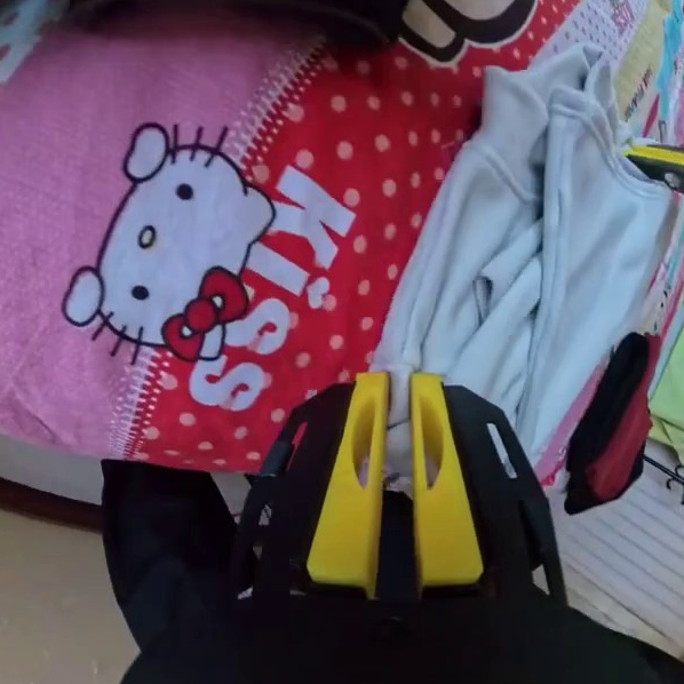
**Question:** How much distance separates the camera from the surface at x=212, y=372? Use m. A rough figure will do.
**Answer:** Around 0.13 meters

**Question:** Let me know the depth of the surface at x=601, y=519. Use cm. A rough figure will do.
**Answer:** Around 157 centimeters

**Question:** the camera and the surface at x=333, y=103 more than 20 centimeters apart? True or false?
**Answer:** False

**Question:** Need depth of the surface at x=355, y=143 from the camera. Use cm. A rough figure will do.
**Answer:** Around 13 centimeters

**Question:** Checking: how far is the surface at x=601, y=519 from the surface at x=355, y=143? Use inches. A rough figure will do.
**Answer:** Around 106 inches

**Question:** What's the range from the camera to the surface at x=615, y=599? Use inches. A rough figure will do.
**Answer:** Around 48 inches

